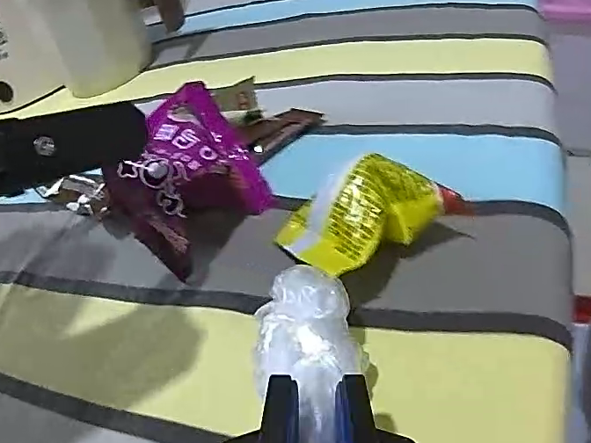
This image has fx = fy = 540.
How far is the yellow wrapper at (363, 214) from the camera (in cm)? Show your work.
True span ≈ 5.0 cm
Edge pixels: (295, 260), (422, 175)
Span in pixels = √((422 − 295)² + (260 − 175)²) = 153 px
Depth = focal length × true span ÷ span in pixels = 540 × 5.0 ÷ 153 = 17.6 cm
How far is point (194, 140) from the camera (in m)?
0.198
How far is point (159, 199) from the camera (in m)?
0.192
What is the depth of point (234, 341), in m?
0.176
